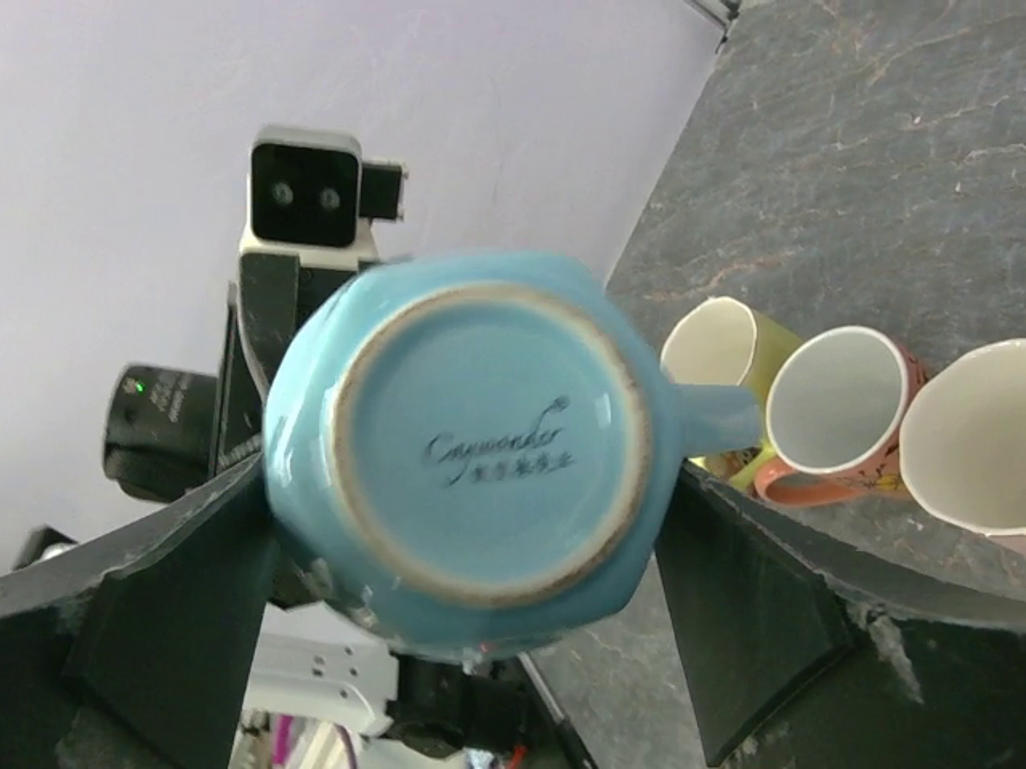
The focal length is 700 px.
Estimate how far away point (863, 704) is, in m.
0.067
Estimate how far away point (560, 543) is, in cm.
10.3
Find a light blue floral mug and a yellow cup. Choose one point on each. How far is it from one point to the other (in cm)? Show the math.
Light blue floral mug: at (483, 428), depth ≈ 10.3 cm
Yellow cup: at (728, 348), depth ≈ 44.0 cm
Difference in the image plane ≈ 16.4 cm
Depth difference = 44.0 - 10.3 = 33.7 cm
Straight-line distance = √(difference in the image plane² + depth difference²) = √(16.4² + 33.7²) = 37.5 cm
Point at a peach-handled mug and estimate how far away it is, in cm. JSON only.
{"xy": [852, 377], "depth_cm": 37.5}
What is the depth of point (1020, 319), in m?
0.392
